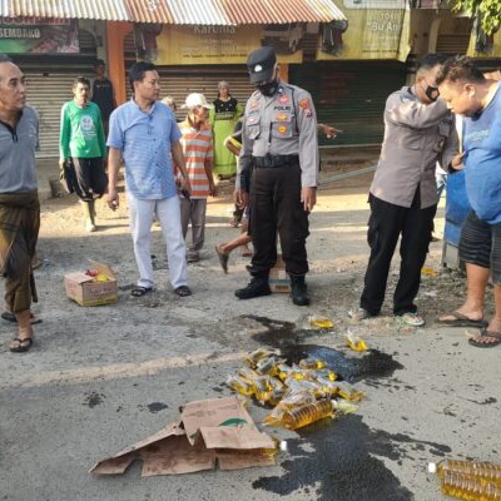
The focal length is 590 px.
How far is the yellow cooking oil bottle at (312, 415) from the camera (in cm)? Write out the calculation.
Edges: (283, 424), (333, 404)
Physical size ~ 29.6 cm
Apparent size = sqrt((333 - 283)**2 + (424 - 404)**2) = 54 px
Distance from the camera = focal length * physical size / apparent size = 590 * 29.6 / 54 = 323.4 cm
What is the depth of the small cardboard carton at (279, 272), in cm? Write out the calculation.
Edges: (277, 255), (281, 293)
Physical size ~ 34.7 cm
Apparent size = sqrt((281 - 277)**2 + (293 - 255)**2) = 38 px
Distance from the camera = focal length * physical size / apparent size = 590 * 34.7 / 38 = 538.8 cm
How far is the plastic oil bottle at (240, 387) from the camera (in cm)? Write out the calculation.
Edges: (226, 380), (255, 393)
Physical size ~ 19.5 cm
Apparent size = sqrt((255 - 226)**2 + (393 - 380)**2) = 32 px
Distance from the camera = focal length * physical size / apparent size = 590 * 19.5 / 32 = 359.5 cm
